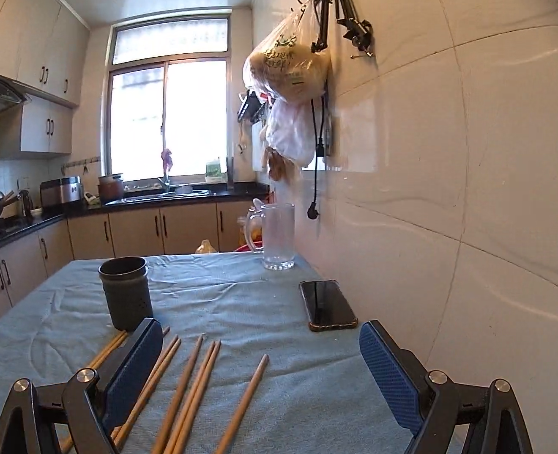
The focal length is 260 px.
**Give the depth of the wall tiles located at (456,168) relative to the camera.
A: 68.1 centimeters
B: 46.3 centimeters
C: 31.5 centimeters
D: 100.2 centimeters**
C: 31.5 centimeters

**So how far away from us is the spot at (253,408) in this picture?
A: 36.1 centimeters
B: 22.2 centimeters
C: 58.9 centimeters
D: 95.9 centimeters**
B: 22.2 centimeters

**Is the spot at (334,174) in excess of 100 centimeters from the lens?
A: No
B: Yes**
A: No

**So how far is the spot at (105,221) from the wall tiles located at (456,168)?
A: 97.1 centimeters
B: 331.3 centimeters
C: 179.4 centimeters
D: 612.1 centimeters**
C: 179.4 centimeters

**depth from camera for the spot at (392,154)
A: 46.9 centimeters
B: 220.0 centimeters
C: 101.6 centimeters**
A: 46.9 centimeters

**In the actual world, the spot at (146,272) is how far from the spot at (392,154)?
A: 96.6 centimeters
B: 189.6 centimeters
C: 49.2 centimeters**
C: 49.2 centimeters

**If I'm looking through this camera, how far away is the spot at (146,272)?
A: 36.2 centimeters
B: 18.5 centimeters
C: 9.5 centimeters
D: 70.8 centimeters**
A: 36.2 centimeters

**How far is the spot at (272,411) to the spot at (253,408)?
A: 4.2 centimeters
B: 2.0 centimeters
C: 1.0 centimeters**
B: 2.0 centimeters

